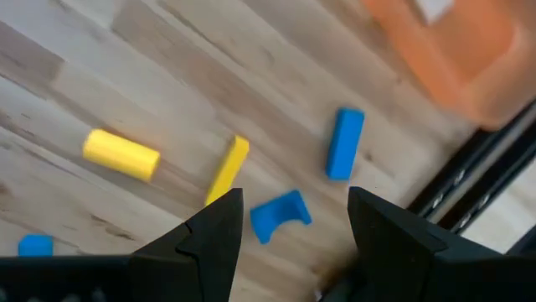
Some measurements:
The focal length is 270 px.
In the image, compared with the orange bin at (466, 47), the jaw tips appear lower.
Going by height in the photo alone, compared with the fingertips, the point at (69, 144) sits higher.
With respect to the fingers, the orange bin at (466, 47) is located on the right.
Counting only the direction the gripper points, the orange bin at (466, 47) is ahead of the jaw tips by 8.4 in.
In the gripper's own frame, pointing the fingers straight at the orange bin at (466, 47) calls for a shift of 7.8 in right and 2.3 in up.
